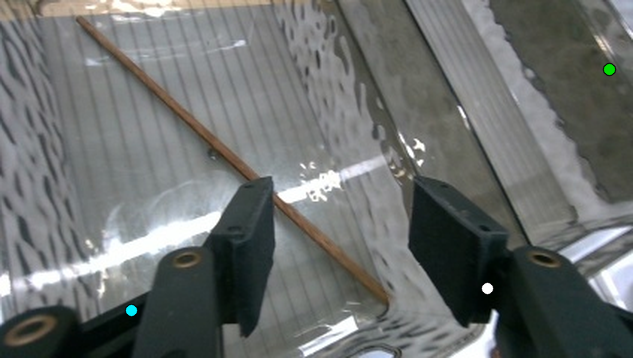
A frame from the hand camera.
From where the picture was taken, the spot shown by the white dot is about 3 inches away.
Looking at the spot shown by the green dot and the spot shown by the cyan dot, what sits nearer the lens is the spot shown by the cyan dot.
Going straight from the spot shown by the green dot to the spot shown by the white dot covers 10 inches.
